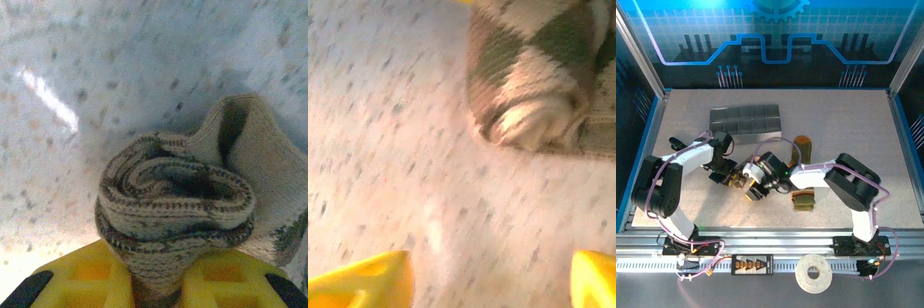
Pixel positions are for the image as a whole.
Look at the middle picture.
Input: How much distance separates the camera from the spot at (x=429, y=54)? Roughly is fine.
Output: 0.13 metres.
Input: Checking: how far is the spot at (x=596, y=84) from the tabletop near (x=330, y=96)? Roughly is fine.
Output: 0.10 metres.
Input: From the camera's point of view, which is nearer: the spot at (x=331, y=65) or the spot at (x=413, y=213)?
Output: The spot at (x=413, y=213).
Input: The spot at (x=583, y=87) closer than 0.036 metres to the lens?
Output: No.
Input: Give me the depth of the tabletop near (x=330, y=96). Roughly is fine.
Output: 0.15 metres.
Input: Would you say the spot at (x=596, y=84) or the spot at (x=325, y=205) is farther from the camera?
Output: The spot at (x=325, y=205).
Input: How far off is the spot at (x=414, y=92) from whoever took this picture? Roughly is fine.
Output: 0.13 metres.
